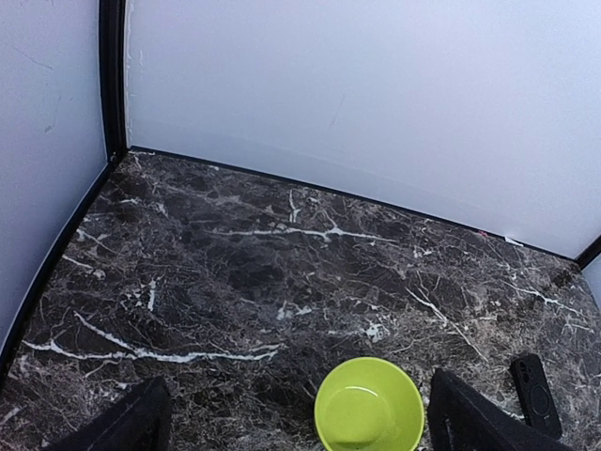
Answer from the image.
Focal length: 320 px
Your fingertips get to the lime green bowl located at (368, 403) if you move the hand 0.076m to the right, 0.200m down and 0.132m forward.
